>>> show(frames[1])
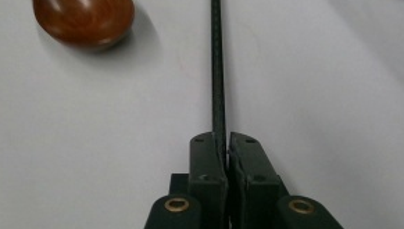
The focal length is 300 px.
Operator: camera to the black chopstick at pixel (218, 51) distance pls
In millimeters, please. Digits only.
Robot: 142
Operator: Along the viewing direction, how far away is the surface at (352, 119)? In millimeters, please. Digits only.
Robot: 125
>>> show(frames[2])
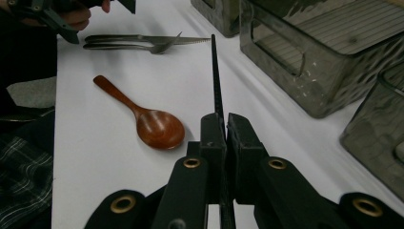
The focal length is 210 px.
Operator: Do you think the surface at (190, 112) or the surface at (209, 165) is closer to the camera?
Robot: surface at (209, 165)
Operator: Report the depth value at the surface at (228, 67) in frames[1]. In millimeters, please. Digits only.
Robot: 141
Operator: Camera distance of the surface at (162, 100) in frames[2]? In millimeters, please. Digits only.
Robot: 255
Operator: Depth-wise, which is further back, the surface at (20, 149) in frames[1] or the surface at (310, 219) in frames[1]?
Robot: surface at (20, 149) in frames[1]
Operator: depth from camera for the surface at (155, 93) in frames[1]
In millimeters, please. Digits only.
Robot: 137
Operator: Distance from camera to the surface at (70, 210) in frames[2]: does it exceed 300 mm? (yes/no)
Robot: No.
